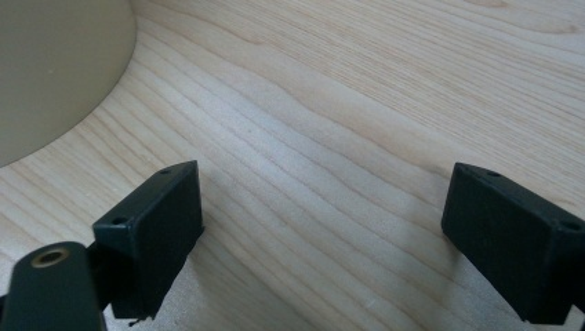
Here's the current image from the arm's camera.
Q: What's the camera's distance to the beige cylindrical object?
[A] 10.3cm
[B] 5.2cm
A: A
